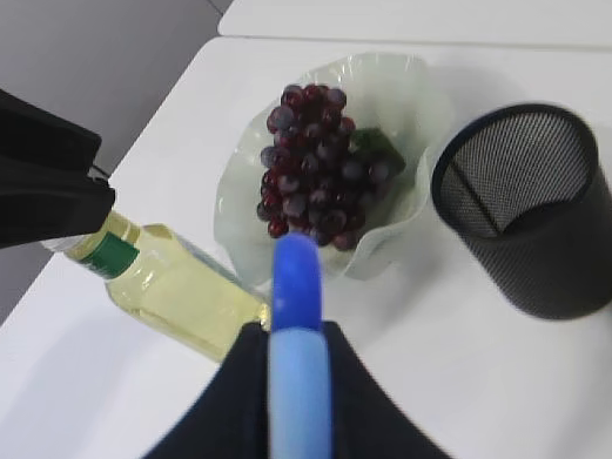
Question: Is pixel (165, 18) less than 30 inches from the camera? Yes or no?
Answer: No.

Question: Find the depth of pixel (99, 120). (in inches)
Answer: Approx. 43 inches.

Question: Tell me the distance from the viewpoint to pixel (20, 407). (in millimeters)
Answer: Approx. 621 millimeters.

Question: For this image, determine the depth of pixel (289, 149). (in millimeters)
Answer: Approx. 445 millimeters.

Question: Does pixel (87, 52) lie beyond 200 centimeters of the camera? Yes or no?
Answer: No.

